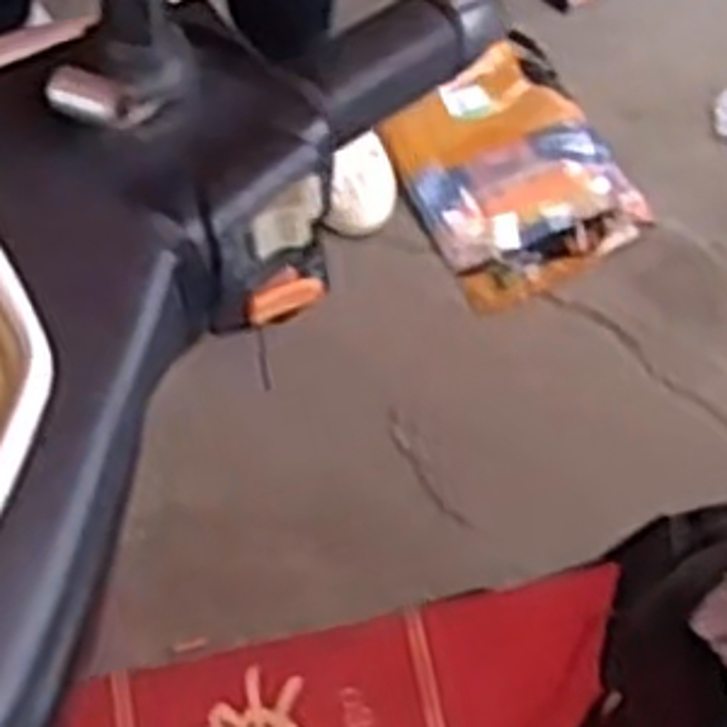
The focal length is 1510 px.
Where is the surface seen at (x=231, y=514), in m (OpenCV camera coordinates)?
(-0.122, 0.140, 1.412)

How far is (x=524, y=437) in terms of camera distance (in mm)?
1479

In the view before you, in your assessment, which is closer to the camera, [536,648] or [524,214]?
[536,648]

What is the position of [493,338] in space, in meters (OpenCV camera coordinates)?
(0.130, -0.026, 1.505)

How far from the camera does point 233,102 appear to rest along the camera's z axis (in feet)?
1.405

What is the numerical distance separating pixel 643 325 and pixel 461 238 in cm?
20.6

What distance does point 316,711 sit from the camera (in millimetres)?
975

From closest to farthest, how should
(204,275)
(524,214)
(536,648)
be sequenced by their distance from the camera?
(204,275)
(536,648)
(524,214)

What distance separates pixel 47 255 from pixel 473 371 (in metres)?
1.120

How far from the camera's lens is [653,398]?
1.491m

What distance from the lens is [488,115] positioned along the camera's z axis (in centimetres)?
160.1

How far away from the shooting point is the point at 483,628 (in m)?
0.984

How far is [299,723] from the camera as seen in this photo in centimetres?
97.1

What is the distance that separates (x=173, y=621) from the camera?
138.0cm

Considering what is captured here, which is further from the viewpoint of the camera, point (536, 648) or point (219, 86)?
point (536, 648)

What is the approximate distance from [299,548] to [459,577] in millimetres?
155

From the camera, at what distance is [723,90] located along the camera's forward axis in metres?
1.642

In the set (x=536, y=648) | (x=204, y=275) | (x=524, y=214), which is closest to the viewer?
(x=204, y=275)

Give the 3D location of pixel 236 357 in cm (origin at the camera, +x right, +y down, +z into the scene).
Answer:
(-11.8, -0.6, 140.9)

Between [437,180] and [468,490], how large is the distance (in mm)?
331

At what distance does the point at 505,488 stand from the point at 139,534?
35.2 cm

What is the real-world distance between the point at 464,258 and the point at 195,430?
0.337m
